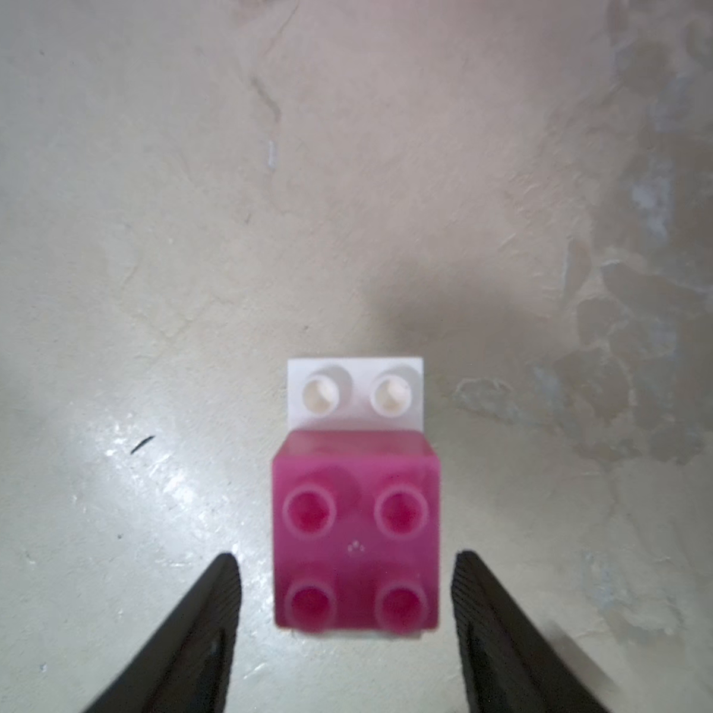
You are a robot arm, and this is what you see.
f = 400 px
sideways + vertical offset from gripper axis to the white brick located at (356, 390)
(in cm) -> right 0.2 cm; up 4.0 cm
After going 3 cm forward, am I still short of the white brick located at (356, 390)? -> no
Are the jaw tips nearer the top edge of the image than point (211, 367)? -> no
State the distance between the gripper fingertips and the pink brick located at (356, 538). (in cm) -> 2.8 cm
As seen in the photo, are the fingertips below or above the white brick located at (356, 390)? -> below
